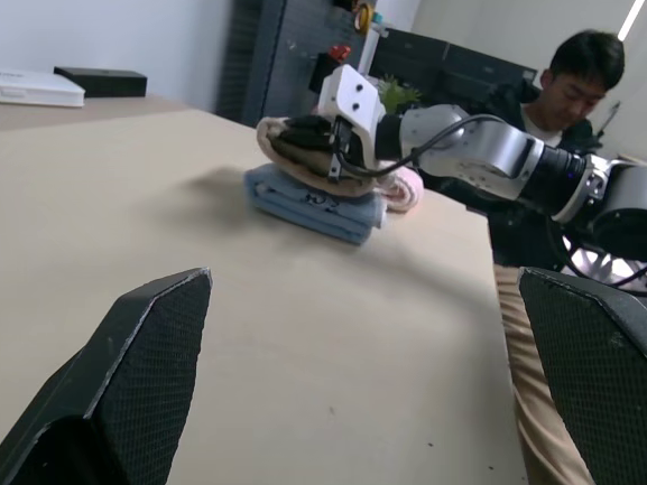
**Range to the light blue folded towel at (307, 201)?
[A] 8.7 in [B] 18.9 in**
[B] 18.9 in

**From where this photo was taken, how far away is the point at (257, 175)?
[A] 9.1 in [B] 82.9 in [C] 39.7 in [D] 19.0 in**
[D] 19.0 in

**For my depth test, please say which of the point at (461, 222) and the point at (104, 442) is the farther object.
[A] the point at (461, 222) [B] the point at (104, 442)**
[A] the point at (461, 222)

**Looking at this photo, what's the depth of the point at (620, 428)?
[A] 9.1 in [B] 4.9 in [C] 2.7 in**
[C] 2.7 in

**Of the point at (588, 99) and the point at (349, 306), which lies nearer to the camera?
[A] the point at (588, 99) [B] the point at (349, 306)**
[B] the point at (349, 306)

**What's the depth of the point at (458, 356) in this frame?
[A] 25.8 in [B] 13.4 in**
[B] 13.4 in

